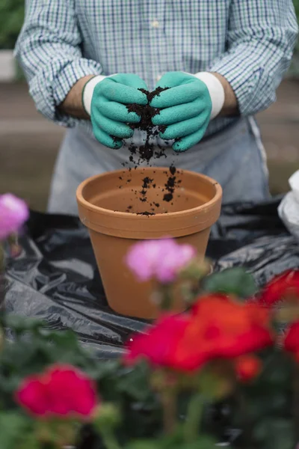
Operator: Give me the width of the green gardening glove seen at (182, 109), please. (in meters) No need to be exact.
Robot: 0.1m
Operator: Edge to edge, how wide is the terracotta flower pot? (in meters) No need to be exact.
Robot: 0.2m
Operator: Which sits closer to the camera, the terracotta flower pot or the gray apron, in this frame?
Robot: the terracotta flower pot
